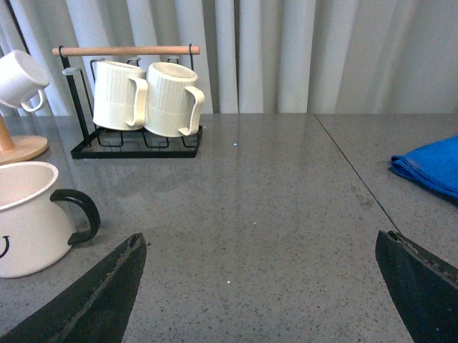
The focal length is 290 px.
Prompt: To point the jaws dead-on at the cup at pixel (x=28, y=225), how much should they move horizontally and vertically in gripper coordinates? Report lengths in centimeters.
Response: left: 19.1 cm; down: 9.9 cm

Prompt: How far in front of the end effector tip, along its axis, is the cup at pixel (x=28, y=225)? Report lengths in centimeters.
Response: approx. 12.3 cm

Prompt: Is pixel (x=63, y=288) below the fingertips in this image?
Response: yes

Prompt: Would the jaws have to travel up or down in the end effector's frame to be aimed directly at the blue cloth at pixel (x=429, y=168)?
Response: down

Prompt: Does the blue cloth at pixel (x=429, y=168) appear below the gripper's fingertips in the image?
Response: no

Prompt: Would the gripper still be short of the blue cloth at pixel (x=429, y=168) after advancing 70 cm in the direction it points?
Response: no

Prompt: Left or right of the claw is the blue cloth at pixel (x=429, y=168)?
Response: right

